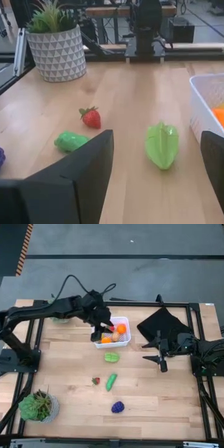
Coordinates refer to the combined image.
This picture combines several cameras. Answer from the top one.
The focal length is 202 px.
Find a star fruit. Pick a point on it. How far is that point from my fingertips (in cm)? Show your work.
Where the fingertips would meet: at (157, 145), depth ~ 10.9 cm
Star fruit: at (162, 144), depth ~ 28.2 cm
Forward = object depth - fingertip depth = 28.2 - 10.9 = 17.3 cm
Right of the fingertips ~ 2.3 cm
Down from the fingertips ~ 2.9 cm
Total distance = sqrt(forward**2 + right**2 + down**2) = sqrt(17.3**2 + 2.3**2 + 2.9**2) = 17.7 cm
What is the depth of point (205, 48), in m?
0.694
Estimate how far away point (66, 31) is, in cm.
47.9
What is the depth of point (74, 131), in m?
0.362
